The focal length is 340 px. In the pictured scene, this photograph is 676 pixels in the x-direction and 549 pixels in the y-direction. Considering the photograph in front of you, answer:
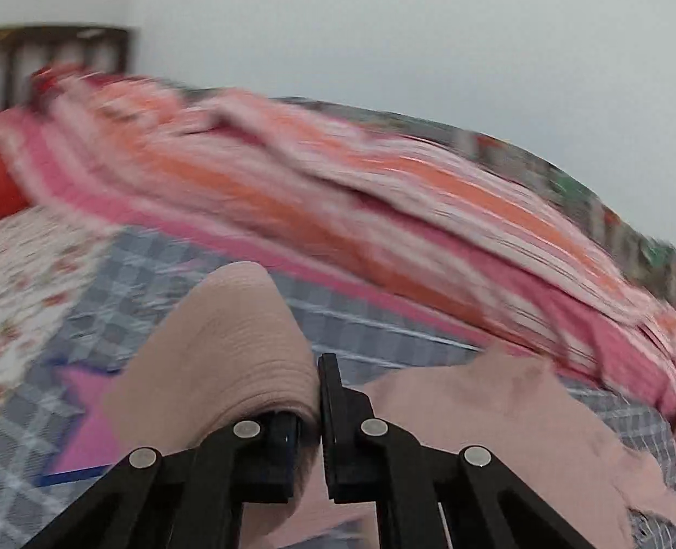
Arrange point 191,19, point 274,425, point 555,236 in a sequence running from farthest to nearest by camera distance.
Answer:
point 191,19
point 555,236
point 274,425

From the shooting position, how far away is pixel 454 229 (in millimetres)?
392

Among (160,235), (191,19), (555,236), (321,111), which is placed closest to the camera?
(160,235)

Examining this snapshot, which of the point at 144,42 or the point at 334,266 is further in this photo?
the point at 144,42

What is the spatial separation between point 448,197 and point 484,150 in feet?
0.567

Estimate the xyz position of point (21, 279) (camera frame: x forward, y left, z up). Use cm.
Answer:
(26.1, 37.2, -0.5)

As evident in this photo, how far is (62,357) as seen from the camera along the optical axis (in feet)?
0.707

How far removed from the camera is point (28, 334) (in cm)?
21.3

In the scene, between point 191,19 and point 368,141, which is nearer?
point 368,141

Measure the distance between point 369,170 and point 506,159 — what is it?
0.877 feet

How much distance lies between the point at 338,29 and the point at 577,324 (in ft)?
2.276

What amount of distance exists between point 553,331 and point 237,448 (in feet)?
1.560

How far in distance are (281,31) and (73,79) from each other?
17.82 inches

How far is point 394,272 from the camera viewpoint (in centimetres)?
41.6

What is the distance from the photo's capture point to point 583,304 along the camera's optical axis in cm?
39.0

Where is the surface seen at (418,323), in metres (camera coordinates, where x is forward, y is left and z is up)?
(0.385, -0.096, -0.057)

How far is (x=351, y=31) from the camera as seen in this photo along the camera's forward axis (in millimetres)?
556

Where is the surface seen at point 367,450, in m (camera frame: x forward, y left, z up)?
(0.073, -0.008, -0.043)

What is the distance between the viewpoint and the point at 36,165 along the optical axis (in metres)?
0.384

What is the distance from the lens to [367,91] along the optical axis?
59.2cm

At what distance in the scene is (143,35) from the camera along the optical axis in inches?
26.38

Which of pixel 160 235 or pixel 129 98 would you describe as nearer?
pixel 160 235

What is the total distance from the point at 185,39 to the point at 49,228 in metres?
0.635
